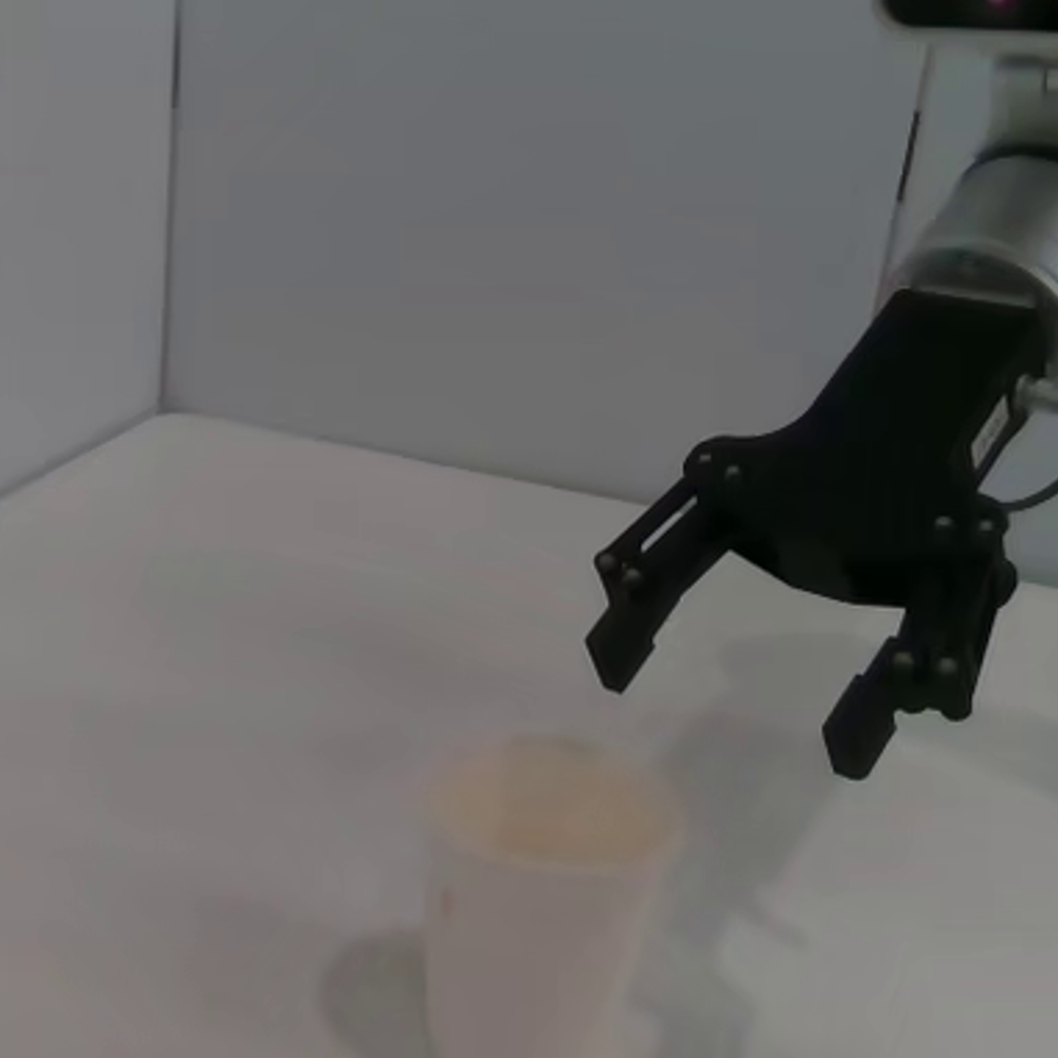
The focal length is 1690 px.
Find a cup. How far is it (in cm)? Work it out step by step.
Position in the image: (545, 959)
Opposite edges: (428, 883), (636, 952)
Size in the image = sqrt((636 - 428)^2 + (952 - 883)^2) = 219 px
Actual size: about 5.7 cm
Depth = focal length * actual size / size in the image = 1690 * 5.7 / 219 = 44.0 cm
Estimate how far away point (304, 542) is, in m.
0.83
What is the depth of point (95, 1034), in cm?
47.1
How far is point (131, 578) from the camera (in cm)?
77.2
